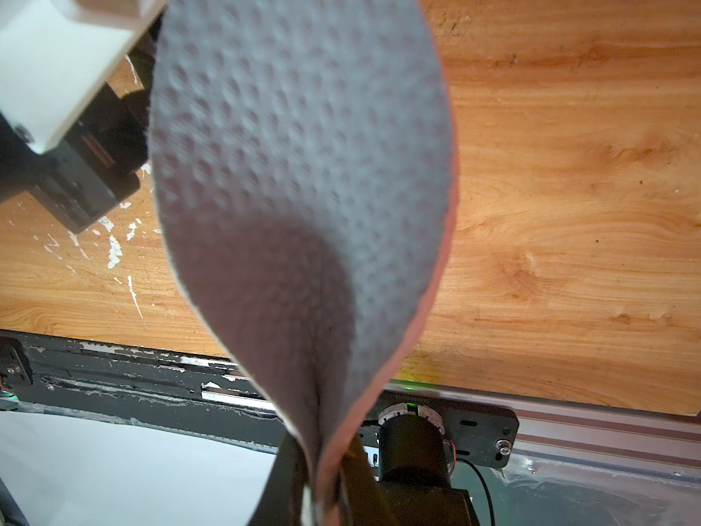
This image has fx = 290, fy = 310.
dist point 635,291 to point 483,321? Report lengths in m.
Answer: Estimated: 0.11 meters.
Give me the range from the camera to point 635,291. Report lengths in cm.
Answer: Close to 25 centimeters.
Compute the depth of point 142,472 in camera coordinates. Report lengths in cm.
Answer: I'd say 43 centimeters.
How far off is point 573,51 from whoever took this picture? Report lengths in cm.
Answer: Approximately 20 centimeters.
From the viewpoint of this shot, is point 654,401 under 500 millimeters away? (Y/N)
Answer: Y
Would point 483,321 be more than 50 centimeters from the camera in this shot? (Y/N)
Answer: N
